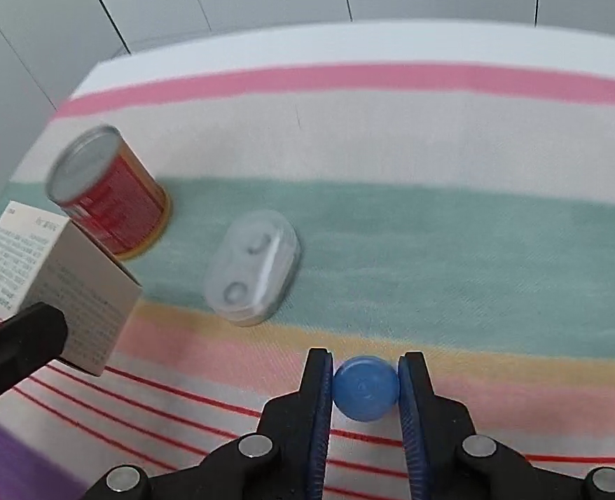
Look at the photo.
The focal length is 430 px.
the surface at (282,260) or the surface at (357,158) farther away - the surface at (357,158)
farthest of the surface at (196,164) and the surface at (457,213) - the surface at (196,164)
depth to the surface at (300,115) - 0.276 m
